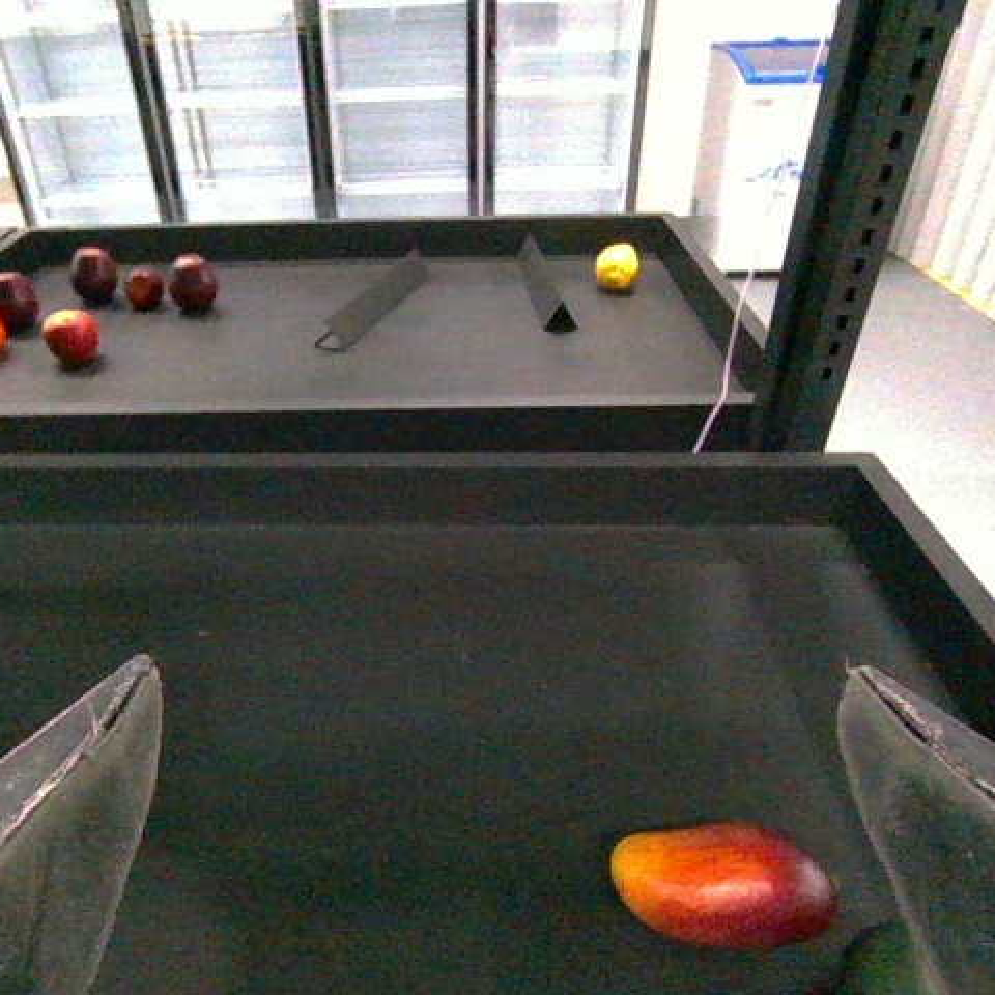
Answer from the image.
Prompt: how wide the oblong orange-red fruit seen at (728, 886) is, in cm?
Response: roughly 6.8 centimetres

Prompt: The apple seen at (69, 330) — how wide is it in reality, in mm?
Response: roughly 73 millimetres

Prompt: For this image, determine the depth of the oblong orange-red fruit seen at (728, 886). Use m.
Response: roughly 0.456 metres

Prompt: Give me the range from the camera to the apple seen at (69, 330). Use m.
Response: roughly 1.169 metres

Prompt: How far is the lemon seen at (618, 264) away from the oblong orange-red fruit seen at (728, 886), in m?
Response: roughly 1.104 metres

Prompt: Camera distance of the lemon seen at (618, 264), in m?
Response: roughly 1.363 metres

